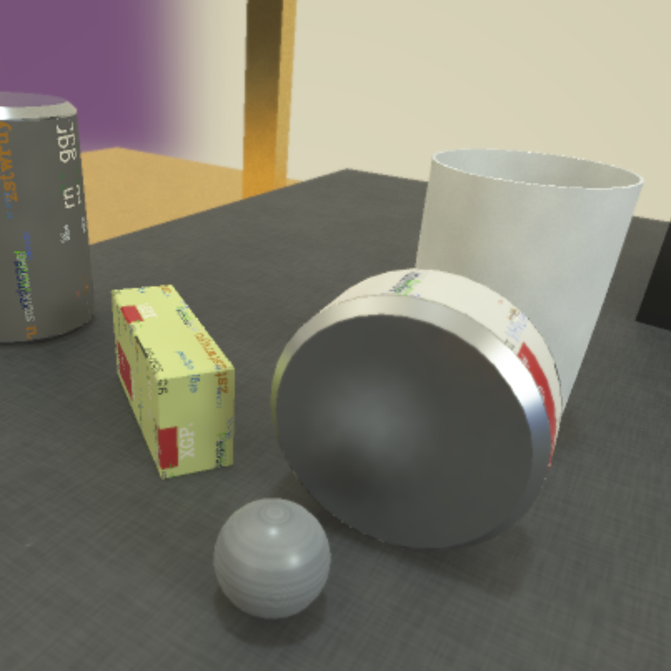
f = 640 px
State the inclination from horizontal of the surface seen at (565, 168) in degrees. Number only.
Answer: 90
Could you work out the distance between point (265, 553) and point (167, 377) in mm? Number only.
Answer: 76
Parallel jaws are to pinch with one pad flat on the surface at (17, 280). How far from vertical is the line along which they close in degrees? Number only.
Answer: 90
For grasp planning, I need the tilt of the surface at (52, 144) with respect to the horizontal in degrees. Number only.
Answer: 90
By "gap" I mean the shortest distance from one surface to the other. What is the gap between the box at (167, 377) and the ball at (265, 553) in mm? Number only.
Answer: 48
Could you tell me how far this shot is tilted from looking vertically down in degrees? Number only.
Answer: 66
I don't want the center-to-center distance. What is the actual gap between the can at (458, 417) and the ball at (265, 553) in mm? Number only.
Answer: 20
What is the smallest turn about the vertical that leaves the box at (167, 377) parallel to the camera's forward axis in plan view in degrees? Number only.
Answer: 30
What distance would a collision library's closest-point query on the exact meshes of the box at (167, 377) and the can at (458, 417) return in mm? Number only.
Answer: 19
